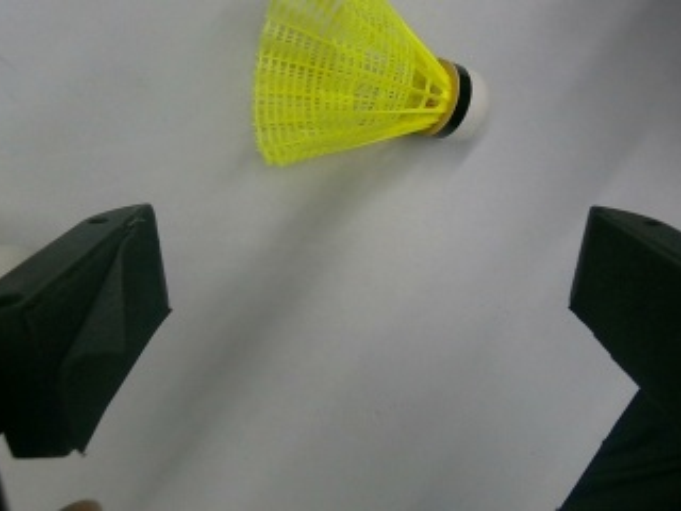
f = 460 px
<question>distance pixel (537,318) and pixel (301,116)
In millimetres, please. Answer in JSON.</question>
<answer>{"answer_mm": 128}</answer>
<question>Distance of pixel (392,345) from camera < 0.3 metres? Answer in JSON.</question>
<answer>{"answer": true}</answer>
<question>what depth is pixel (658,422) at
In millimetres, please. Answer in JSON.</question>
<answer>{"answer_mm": 278}</answer>
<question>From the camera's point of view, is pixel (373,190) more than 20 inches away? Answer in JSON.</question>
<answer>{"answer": false}</answer>
